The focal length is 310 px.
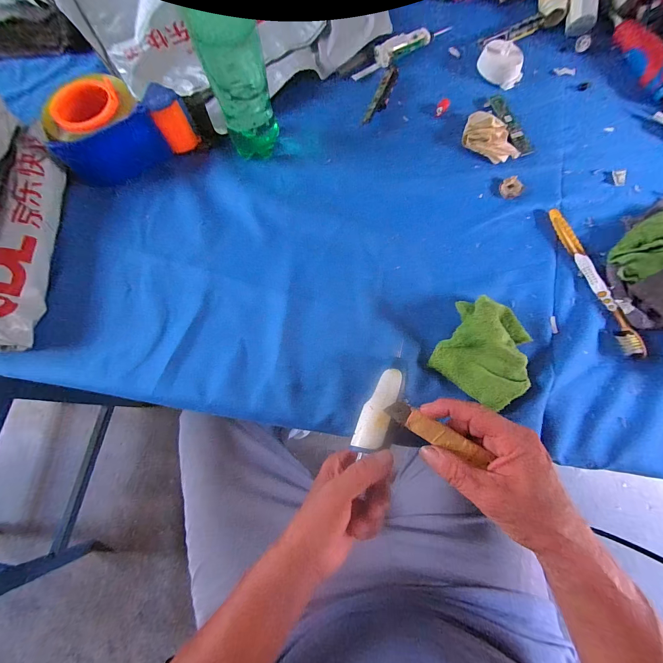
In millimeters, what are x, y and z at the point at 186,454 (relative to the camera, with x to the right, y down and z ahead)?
(-204, 173, 430)

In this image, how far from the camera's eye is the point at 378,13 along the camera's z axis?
42.3 centimetres

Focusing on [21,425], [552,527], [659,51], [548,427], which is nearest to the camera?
[552,527]

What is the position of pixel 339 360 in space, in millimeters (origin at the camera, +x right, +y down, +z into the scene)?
(9, 31, 328)

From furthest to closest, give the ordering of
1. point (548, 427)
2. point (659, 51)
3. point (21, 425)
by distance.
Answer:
1. point (21, 425)
2. point (659, 51)
3. point (548, 427)

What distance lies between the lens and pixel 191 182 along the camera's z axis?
38.8cm

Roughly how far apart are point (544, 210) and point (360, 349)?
10.93 inches

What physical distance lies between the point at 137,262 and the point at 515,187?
0.462m

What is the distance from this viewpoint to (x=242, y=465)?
1.366ft

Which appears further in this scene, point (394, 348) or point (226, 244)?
point (226, 244)

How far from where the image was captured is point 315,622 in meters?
0.317

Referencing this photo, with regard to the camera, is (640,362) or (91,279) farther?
(91,279)

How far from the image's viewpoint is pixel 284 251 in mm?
359

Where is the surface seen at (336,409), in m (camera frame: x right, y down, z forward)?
(0.005, 0.080, 0.315)

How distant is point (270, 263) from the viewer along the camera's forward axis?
35.5 centimetres

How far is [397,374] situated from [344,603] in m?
0.254

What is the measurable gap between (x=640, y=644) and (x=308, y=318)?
0.355 m

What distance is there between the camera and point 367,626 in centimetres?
29.6

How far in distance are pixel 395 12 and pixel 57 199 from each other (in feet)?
1.707

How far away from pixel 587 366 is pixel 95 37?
0.743 meters

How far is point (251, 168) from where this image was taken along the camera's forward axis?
38.8cm

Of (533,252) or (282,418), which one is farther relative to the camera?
(533,252)

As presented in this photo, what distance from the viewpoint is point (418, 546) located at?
1.210 feet
